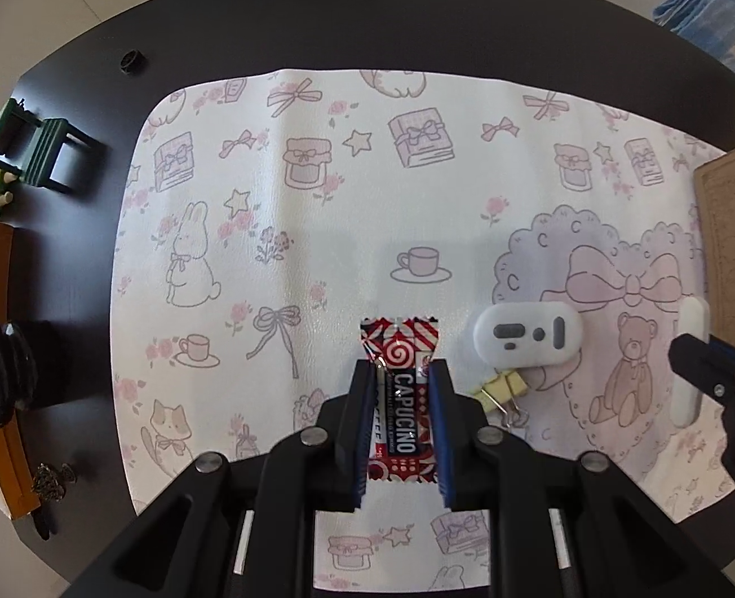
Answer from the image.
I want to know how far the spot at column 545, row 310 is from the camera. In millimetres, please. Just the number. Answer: 197
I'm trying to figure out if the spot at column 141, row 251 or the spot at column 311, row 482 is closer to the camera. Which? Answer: spot at column 311, row 482
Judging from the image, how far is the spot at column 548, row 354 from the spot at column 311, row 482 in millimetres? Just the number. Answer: 179
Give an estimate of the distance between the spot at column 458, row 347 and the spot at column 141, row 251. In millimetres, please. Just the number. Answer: 224
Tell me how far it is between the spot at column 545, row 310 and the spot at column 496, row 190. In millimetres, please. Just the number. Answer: 82
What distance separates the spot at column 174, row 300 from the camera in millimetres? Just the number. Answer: 207
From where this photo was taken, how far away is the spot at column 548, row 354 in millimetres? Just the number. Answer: 195
